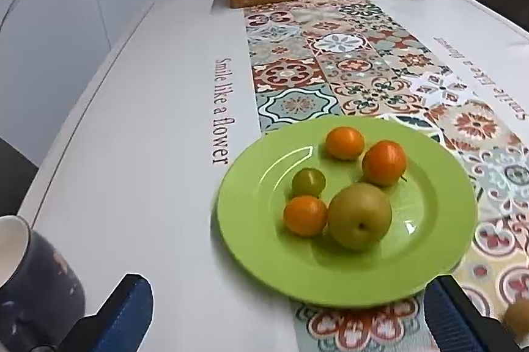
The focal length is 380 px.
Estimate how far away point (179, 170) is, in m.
0.384
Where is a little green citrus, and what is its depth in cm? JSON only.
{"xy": [308, 183], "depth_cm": 31.4}
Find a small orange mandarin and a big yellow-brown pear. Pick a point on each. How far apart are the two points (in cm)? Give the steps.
Small orange mandarin: at (305, 214), depth ≈ 28.0 cm
Big yellow-brown pear: at (360, 217), depth ≈ 25.9 cm
Gap across the image ≈ 3.8 cm
Depth gap = 28.0 - 25.9 = 2.1 cm
Total distance = sqrt(gap across the image^2 + depth gap^2) = sqrt(3.8^2 + 2.1^2) = 4.3 cm
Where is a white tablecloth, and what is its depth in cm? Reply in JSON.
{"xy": [146, 153], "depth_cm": 41.2}
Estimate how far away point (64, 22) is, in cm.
126.0
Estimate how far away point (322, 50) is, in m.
0.580
